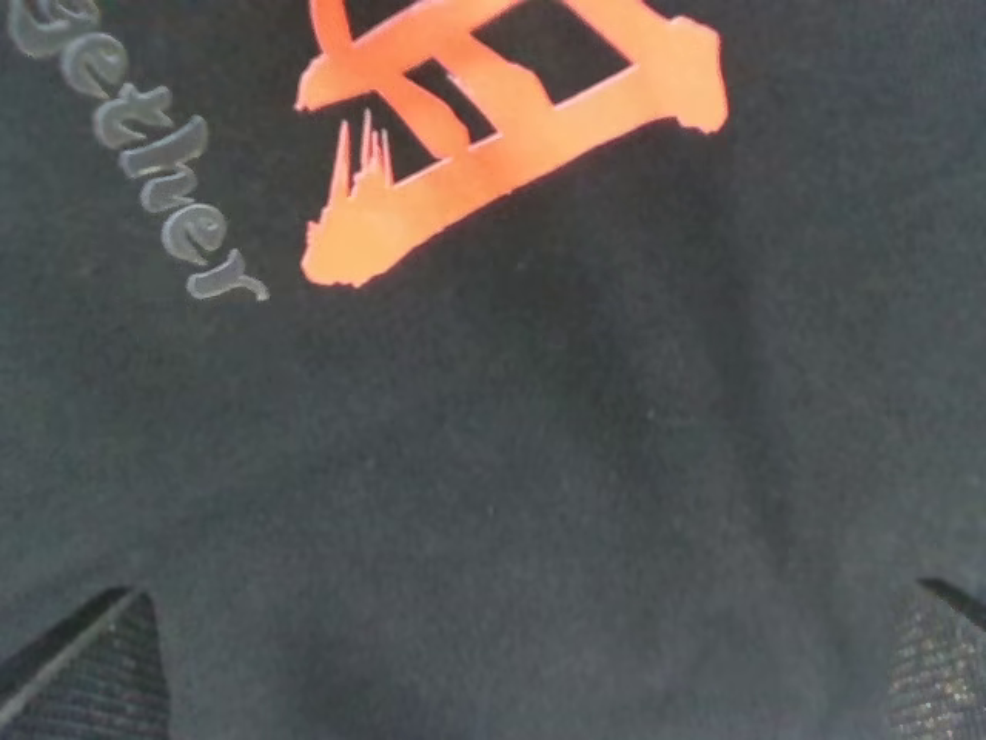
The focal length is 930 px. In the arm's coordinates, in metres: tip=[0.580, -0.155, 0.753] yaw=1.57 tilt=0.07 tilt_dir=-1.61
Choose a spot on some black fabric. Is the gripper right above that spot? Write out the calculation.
Black fabric: pixel (618, 469)
Where the gripper would land: (531, 502)
Error right in the image ≈ 0.014 m
Error up in the image ≈ 0.006 m
Image right, in the arm's axes = (cos(yaw), sin(yaw)) = (cos(1.57), sin(1.57)) = (0.001, 1.000)
Image up, in the arm's axes = (-sin(yaw), cos(yaw)) = (-1.000, 0.001)
Move = error right · image right + error up · image up = 0.014 · (0.001, 1.000) + 0.006 · (-1.000, 0.001) = (-0.006, 0.014) m
Goal = tip + move = (0.580, -0.155) + (-0.006, 0.014) = (0.574, -0.141) m
Distance to move = √((-0.006)² + 0.014²) = 0.015 m
Lined up (within 0.02 m)? 0.015 < 0.02, so yes
